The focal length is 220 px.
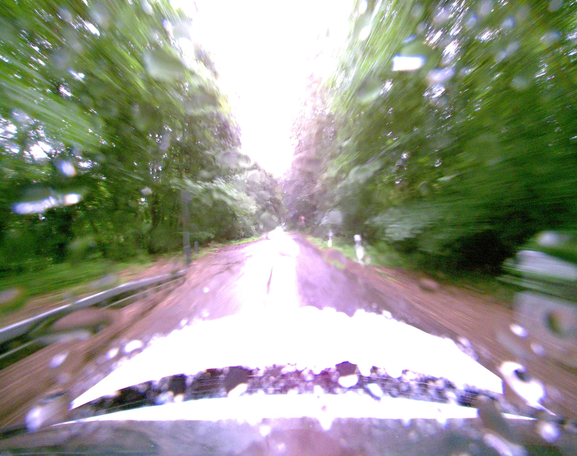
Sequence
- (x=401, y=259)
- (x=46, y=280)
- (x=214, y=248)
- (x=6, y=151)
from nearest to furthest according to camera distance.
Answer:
(x=6, y=151) → (x=46, y=280) → (x=401, y=259) → (x=214, y=248)

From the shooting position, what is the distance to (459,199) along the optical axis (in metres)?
5.91

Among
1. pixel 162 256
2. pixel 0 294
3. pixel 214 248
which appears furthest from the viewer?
pixel 214 248

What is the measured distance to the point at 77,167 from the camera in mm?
9326

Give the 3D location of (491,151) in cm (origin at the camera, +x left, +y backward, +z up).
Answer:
(-368, -398, 138)

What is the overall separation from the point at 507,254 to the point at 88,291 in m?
11.9

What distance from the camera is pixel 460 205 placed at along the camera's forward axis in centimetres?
545

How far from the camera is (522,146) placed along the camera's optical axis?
12.4ft

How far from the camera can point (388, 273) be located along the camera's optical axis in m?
6.98

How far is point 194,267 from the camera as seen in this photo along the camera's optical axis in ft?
31.5

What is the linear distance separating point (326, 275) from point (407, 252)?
540 centimetres

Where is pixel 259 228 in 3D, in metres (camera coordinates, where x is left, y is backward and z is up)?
(7.07, -54.33, -0.01)

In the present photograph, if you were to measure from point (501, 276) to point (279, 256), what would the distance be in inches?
336

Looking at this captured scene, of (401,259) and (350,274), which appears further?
(401,259)

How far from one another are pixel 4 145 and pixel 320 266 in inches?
320

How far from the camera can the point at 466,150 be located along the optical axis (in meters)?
4.23

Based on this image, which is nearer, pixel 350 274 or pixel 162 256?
pixel 350 274

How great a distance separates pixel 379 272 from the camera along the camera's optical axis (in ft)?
22.7

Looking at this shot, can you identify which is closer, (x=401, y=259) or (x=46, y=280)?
(x=46, y=280)

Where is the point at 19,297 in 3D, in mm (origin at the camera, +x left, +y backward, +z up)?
(6414, -5535, -1627)

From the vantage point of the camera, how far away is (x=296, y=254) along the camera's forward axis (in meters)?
12.6

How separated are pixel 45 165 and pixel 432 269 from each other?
1438 cm

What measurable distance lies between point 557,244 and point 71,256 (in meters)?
14.1
